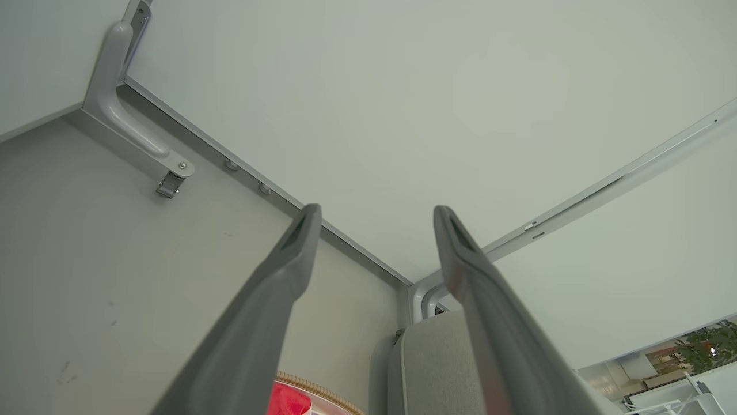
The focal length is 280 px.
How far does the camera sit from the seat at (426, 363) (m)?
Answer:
0.589 m
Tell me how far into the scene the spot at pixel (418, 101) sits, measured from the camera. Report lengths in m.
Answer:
0.601 m
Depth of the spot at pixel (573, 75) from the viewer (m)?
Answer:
0.539 m
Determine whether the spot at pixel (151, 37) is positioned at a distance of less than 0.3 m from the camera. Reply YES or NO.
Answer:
NO
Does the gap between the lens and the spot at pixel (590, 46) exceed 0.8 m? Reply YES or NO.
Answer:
NO
